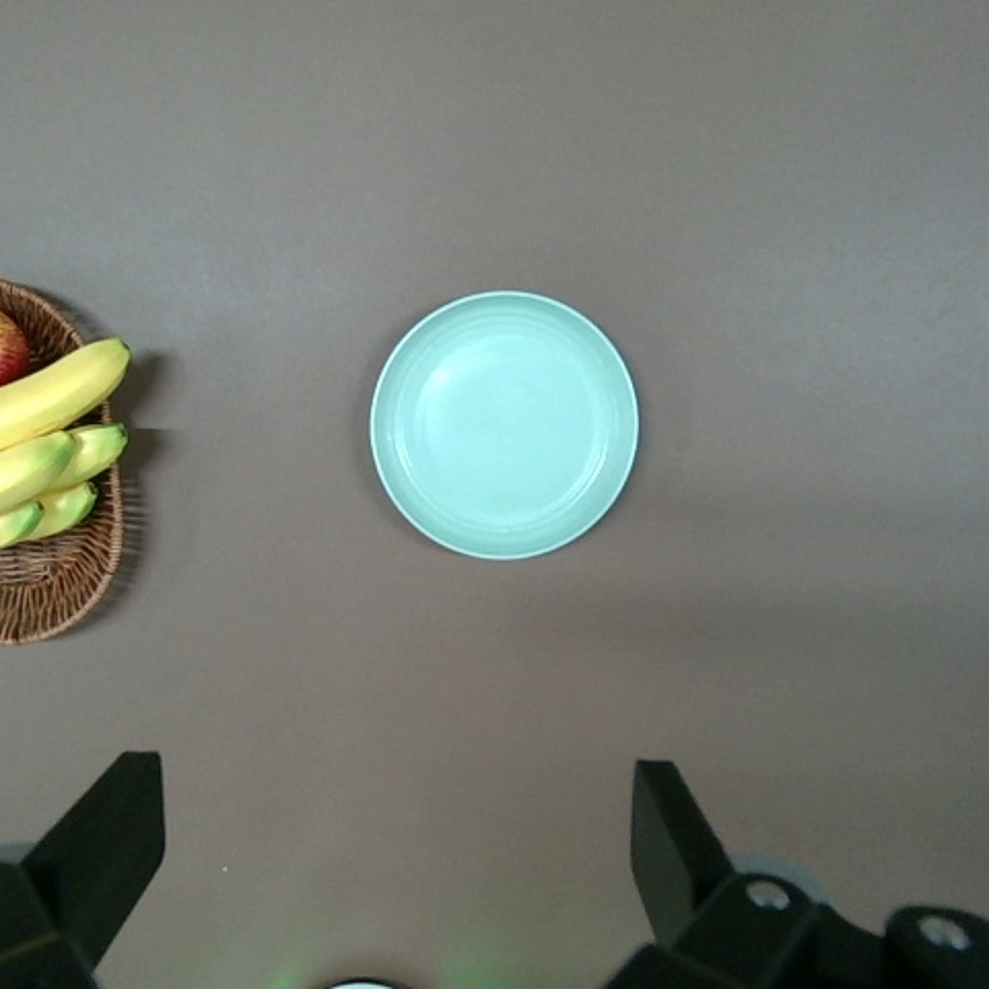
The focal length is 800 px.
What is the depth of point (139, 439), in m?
0.62
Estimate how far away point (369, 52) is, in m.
0.57
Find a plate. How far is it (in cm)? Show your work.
Position in the image: (505, 413)
Edges: (504, 291), (504, 559)
Size in the image = 559 - 291 = 268 px
True size ~ 19.9 cm
Depth = focal length * true size / size in the image = 800 * 19.9 / 268 = 59.4 cm
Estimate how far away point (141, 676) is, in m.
0.65
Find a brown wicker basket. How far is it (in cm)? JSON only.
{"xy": [15, 596], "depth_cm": 62.9}
